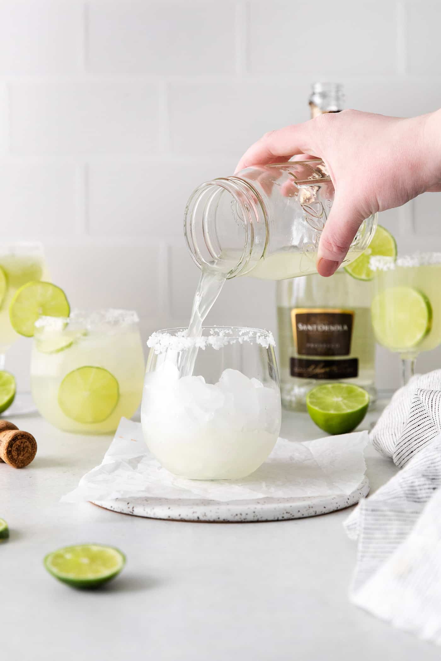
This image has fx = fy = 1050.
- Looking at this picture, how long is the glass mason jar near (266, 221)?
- 5.5 inches
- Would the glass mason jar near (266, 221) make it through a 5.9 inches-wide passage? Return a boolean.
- true
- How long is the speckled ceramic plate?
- 6.9 inches
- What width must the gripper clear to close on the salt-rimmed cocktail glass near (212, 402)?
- 3.6 inches
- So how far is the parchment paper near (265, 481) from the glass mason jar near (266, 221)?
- 7.1 inches
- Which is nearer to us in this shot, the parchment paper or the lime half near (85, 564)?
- the lime half
